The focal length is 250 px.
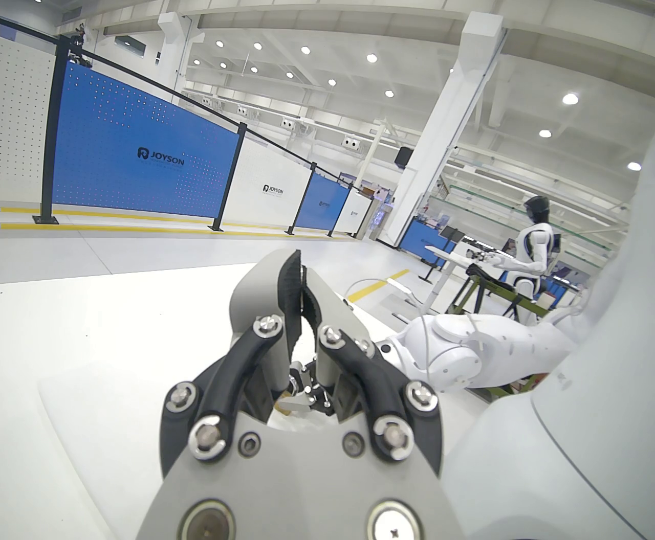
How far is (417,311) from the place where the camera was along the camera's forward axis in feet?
9.821

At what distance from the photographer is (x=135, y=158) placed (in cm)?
182.5

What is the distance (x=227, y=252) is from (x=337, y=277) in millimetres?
1296

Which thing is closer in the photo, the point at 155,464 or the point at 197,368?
the point at 155,464

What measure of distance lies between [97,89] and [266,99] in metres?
6.993

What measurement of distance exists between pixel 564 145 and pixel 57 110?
28.667ft

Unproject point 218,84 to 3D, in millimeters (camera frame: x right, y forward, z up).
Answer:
(-2959, 7618, 6091)

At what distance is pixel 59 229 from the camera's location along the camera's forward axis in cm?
152.0

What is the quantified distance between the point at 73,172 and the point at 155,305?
186.8 centimetres

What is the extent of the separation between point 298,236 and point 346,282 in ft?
4.235

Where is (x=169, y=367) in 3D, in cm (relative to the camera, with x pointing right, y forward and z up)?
(-20.9, 35.8, -14.1)

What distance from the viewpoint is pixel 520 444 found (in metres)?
0.211

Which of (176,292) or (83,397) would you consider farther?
(176,292)

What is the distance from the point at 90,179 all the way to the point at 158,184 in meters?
0.491

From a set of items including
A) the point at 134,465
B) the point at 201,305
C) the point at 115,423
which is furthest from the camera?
the point at 201,305

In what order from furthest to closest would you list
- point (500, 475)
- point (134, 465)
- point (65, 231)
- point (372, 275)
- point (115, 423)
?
point (372, 275) → point (65, 231) → point (115, 423) → point (134, 465) → point (500, 475)

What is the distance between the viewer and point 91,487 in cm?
20.3

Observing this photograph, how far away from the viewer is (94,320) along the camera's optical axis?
37.6 centimetres

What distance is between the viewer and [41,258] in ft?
4.054

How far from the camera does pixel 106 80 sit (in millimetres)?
1455

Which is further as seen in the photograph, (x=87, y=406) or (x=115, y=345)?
(x=115, y=345)

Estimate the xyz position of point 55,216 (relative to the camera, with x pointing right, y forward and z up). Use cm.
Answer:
(-179.4, 160.5, 39.9)

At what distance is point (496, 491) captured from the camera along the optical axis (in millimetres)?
199
